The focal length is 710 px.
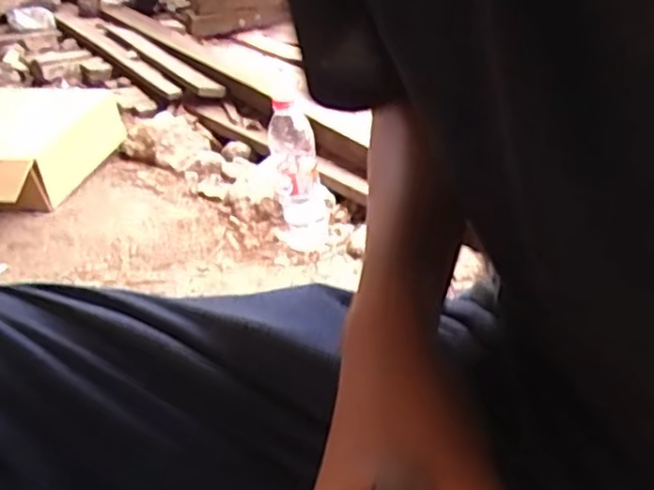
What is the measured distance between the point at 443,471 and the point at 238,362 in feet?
0.598

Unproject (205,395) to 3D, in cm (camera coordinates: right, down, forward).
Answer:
(-6.6, 8.1, 38.6)

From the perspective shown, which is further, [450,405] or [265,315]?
[265,315]

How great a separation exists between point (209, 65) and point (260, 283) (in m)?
0.983

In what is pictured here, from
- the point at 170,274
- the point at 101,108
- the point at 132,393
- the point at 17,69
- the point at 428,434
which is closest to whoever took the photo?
the point at 428,434

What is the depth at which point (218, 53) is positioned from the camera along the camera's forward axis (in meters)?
1.862

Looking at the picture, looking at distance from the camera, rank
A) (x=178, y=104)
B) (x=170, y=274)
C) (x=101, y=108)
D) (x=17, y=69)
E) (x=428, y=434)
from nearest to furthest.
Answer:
(x=428, y=434) → (x=170, y=274) → (x=101, y=108) → (x=178, y=104) → (x=17, y=69)

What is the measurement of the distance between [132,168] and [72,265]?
0.308 metres

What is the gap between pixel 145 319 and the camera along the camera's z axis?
393 mm

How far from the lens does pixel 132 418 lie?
373 mm

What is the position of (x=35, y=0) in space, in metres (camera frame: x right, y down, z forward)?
(-0.861, -0.722, 2.117)

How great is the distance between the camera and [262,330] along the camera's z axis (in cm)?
40.0

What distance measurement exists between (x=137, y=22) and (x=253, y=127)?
32.34 inches

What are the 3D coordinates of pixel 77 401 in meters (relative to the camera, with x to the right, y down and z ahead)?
(-0.128, 0.080, 0.367)

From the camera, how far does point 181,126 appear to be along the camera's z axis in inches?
55.85

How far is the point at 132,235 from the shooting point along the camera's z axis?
1125mm

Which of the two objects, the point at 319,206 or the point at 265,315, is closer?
the point at 265,315

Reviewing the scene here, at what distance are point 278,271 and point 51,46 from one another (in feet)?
4.596

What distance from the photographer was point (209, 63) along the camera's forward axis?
1827 millimetres

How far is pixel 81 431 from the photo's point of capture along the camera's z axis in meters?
0.365

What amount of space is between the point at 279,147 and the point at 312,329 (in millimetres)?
642

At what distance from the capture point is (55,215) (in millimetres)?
1192

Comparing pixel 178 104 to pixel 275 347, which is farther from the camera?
pixel 178 104
